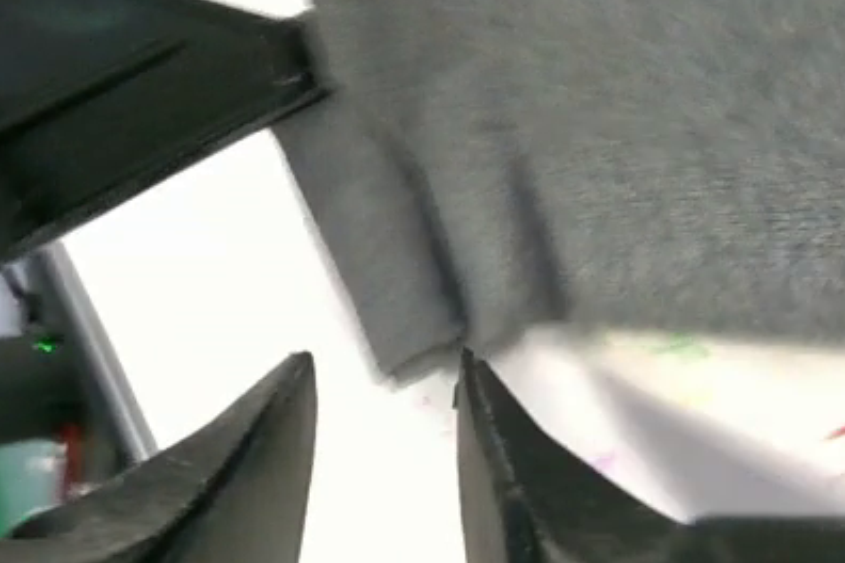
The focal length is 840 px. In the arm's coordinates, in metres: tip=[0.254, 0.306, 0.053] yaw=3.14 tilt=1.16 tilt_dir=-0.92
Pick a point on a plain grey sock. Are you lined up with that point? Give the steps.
Plain grey sock: at (730, 75)
Spot straight below the gripper: (542, 357)
Error right in the image ≈ 0.044 m
Error up in the image ≈ 0.050 m
Image right, in the arm's axes = (cos(yaw), sin(yaw)) = (cos(3.14), sin(3.14)) = (-1.000, 0.002)
Image up, in the arm's axes = (-sin(yaw), cos(yaw)) = (-0.002, -1.000)
Move = error right * image right + error up * image up = 0.044 * (-1.000, 0.002) + 0.050 * (-0.002, -1.000) = (-0.044, -0.050) m
Goal = tip + move = (0.254, 0.306) + (-0.044, -0.050) = (0.210, 0.256) m
Distance to move = sqrt((-0.044)^2 + (-0.050)^2) = 0.067 m
Lined up (within 0.02 m)? 0.067 >= 0.02, so no
